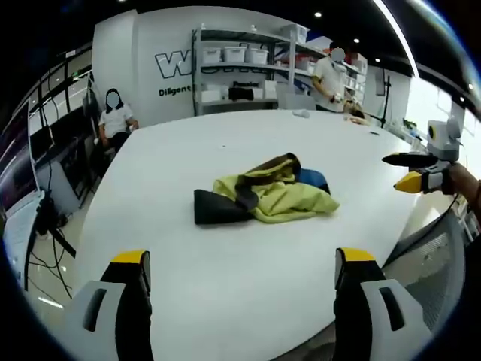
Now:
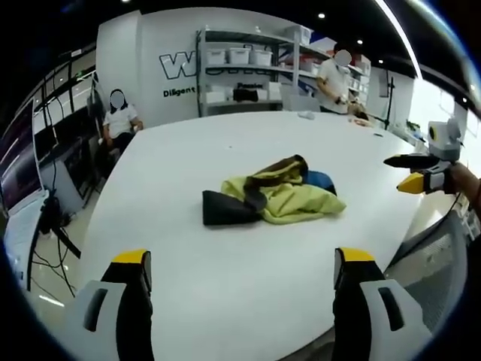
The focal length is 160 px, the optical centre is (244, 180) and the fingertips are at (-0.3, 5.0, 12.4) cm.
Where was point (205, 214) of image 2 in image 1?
[196, 213]
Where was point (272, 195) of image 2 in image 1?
[264, 193]
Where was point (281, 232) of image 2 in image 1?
[274, 230]
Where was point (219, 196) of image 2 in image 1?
[211, 195]
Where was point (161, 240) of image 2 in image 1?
[156, 239]
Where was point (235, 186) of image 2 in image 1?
[227, 185]
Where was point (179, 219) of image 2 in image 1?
[172, 218]
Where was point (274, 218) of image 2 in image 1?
[266, 217]
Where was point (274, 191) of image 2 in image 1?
[266, 190]
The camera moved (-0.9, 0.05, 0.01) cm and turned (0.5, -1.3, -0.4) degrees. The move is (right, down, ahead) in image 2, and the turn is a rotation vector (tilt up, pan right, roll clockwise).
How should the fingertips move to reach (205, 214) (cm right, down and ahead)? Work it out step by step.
Same point in image 1: (196, 213)
Lens distortion: small
Corrected for the turn = (196, 213) rotated by (-0.5, 1.3, 0.4) degrees = (200, 214)
Shift in x = 200 − 205 = -5 px, too small to triangulate
Depth ≈ 28.8 cm
Right of the camera ≈ -7.2 cm
Down from the camera ≈ 6.3 cm
Offset = (right, down, depth) − fingertips = (-7.2, 6.3, 28.8) − (-0.3, 5.0, 12.4) = (-6.9, 1.3, 16.4) cm
Between the fingers? no
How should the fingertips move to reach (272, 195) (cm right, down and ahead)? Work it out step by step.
Same point in image 1: (264, 193)
Lens distortion: small
Corrected for the turn = (264, 193) rotated by (-0.5, 1.3, 0.4) degrees = (268, 195)
Shift in x = 268 − 272 = -4 px, too small to triangulate
Depth ≈ 32.9 cm
Right of the camera ≈ 5.9 cm
Down from the camera ≈ 3.0 cm
Offset = (right, down, depth) − fingertips = (5.9, 3.0, 32.9) − (-0.3, 5.0, 12.4) = (6.2, -2.0, 20.5) cm
Between the fingers? no
